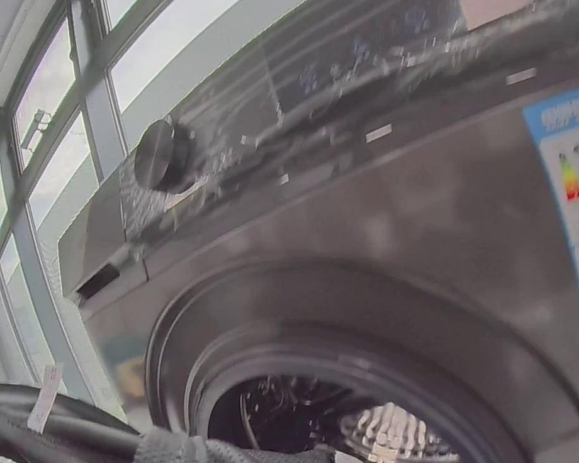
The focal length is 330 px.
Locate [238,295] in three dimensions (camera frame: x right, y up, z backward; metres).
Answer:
(-0.040, -0.048, -0.249)

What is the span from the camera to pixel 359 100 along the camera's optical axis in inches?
6.79

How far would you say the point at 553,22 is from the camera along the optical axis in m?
0.12

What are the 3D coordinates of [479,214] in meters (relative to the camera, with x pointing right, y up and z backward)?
(0.096, 0.011, -0.152)

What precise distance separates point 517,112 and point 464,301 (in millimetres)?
103

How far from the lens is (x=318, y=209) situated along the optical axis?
0.20m

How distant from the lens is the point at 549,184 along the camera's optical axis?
0.13 m

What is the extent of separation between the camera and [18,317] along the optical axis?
2375 millimetres

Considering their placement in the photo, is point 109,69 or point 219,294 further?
point 109,69

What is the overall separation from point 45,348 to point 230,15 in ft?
9.02

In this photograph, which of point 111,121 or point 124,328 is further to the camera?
point 111,121

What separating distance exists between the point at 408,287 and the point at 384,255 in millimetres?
23

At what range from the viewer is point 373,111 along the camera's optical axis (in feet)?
0.56

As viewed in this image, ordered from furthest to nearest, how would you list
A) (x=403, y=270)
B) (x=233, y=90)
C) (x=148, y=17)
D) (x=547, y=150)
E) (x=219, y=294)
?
(x=148, y=17), (x=219, y=294), (x=233, y=90), (x=403, y=270), (x=547, y=150)

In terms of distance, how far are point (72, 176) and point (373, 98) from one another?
7.063 feet

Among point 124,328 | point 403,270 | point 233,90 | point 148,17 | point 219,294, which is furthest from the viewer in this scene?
point 148,17

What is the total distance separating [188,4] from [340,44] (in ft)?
4.81

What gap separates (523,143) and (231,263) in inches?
7.91

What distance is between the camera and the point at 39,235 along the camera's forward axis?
2188mm

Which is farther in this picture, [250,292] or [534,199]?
[250,292]

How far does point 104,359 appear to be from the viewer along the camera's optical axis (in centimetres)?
38.6

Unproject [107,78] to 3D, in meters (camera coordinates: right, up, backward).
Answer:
(-0.942, 0.817, -1.550)

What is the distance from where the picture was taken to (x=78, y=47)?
4.900 feet
